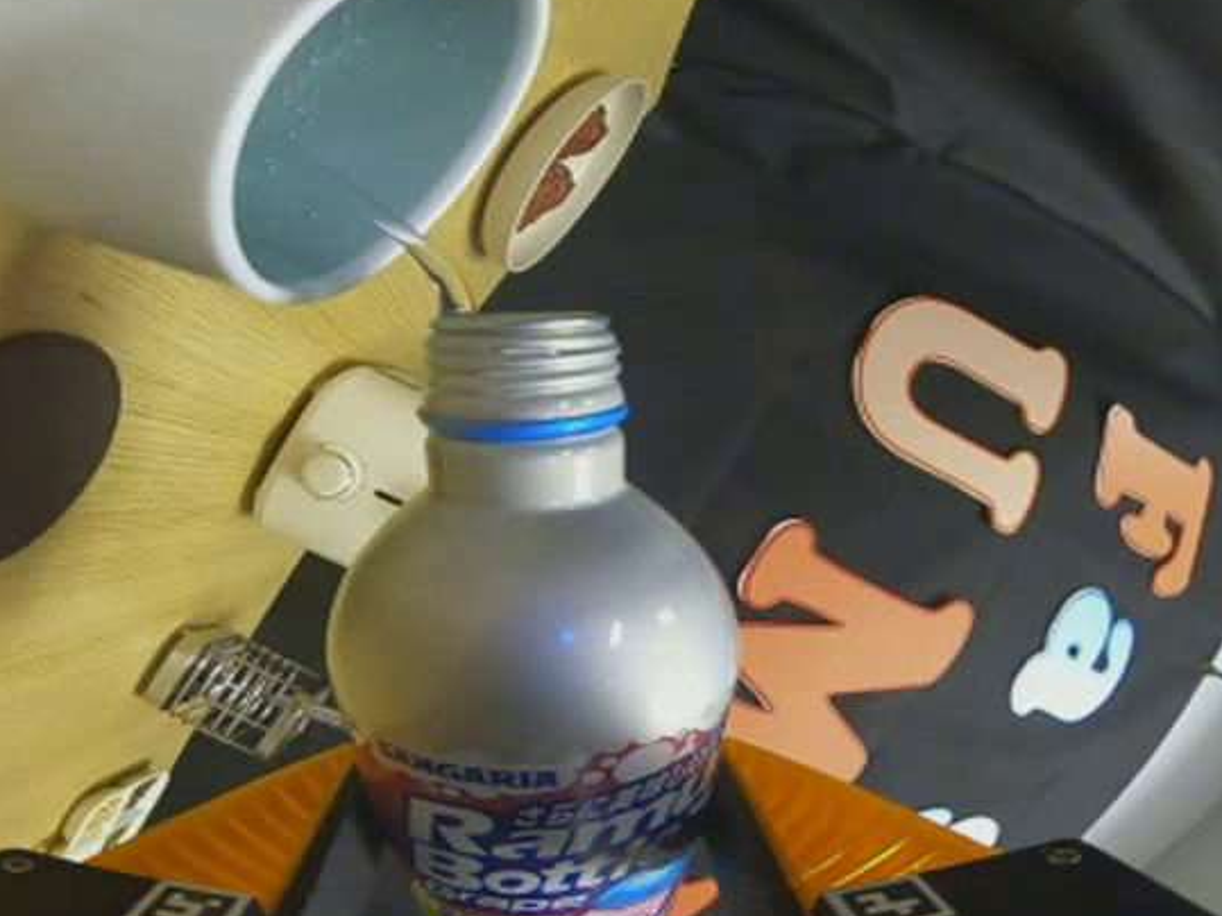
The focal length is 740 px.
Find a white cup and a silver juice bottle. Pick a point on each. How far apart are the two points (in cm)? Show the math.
White cup: pixel (223, 89), depth ≈ 6.7 cm
Silver juice bottle: pixel (536, 640), depth ≈ 9.6 cm
Offset in the image plane ≈ 8.2 cm
Depth offset = 9.6 - 6.7 = 2.9 cm
Straight-line distance = √(offset in the image plane² + depth offset²) = √(8.2² + 2.9²) = 8.7 cm
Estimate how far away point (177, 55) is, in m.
0.07
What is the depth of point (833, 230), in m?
0.75
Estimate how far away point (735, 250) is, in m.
0.76
